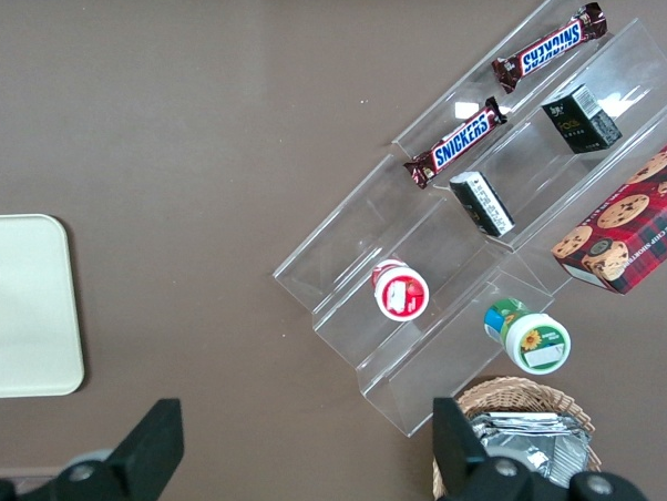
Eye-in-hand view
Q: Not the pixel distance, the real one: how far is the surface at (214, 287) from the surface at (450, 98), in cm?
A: I get 40.9 cm.
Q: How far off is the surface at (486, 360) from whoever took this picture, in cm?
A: About 53.8 cm.
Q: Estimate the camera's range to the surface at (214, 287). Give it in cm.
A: It's 61.3 cm away.
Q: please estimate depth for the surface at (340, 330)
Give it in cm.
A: Close to 59.1 cm.
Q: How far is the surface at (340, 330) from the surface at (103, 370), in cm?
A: Just about 34.1 cm.
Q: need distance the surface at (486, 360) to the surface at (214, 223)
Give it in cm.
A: It's about 39.6 cm.
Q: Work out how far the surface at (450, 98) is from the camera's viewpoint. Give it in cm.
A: Its depth is about 58.0 cm.
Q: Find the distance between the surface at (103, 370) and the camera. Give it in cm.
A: Roughly 62.7 cm from the viewpoint.
